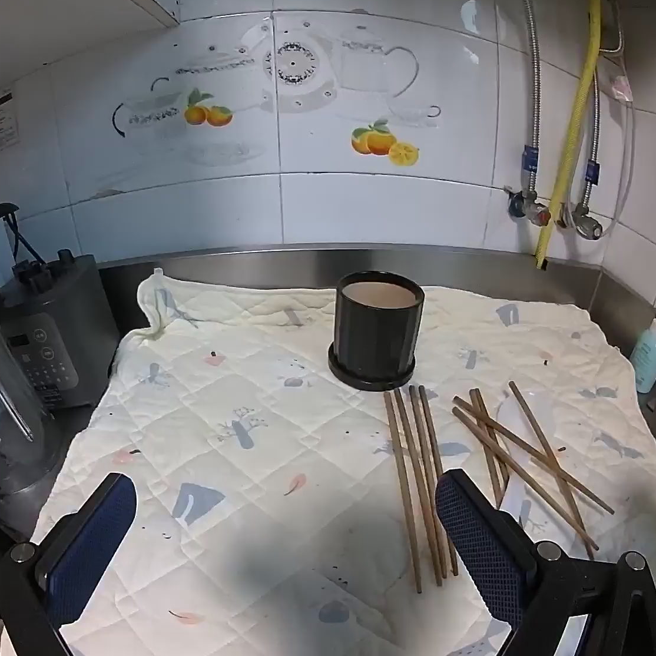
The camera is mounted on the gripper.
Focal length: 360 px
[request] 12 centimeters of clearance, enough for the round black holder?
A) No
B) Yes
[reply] B
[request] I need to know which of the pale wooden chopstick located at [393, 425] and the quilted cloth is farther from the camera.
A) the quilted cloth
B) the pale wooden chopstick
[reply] B
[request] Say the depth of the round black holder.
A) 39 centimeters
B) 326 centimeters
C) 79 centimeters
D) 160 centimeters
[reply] A
